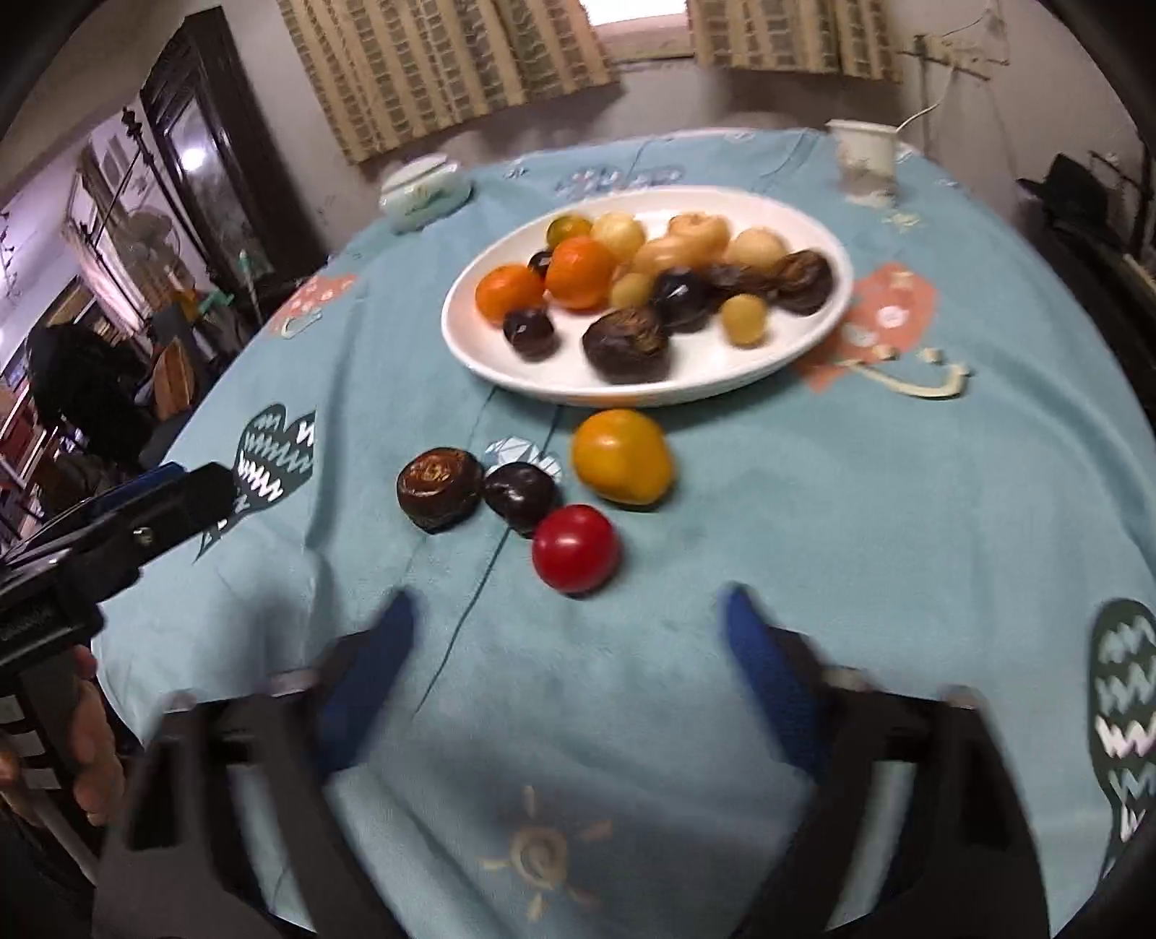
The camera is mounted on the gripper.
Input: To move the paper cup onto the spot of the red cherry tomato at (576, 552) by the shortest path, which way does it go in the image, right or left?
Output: Left
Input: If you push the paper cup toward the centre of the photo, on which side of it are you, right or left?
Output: Right
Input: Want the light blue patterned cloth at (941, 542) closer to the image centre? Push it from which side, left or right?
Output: Right
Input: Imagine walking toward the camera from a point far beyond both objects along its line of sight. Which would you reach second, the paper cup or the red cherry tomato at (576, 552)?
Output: The red cherry tomato
